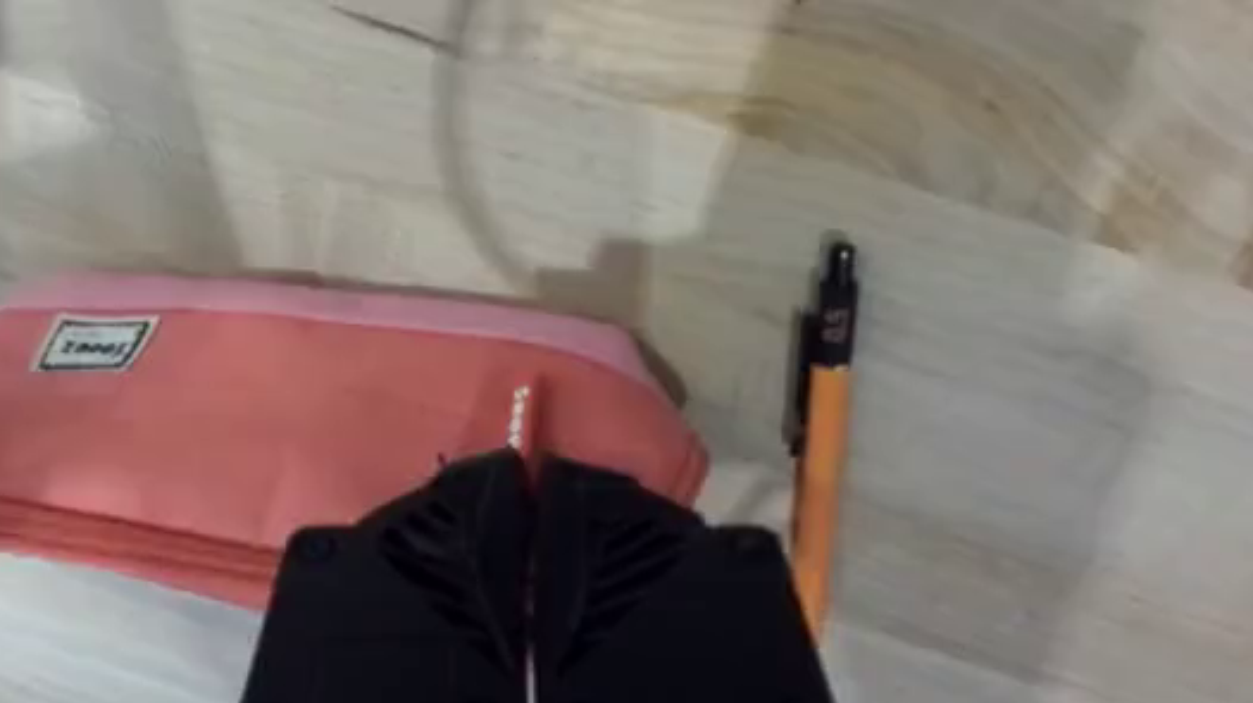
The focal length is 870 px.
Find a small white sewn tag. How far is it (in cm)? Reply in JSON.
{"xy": [94, 341], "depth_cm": 25.3}
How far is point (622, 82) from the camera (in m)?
0.220
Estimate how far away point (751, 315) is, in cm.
24.4
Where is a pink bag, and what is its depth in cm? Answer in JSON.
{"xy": [194, 415], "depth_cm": 22.7}
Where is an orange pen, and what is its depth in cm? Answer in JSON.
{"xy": [825, 353], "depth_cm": 23.5}
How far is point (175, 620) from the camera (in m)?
0.367
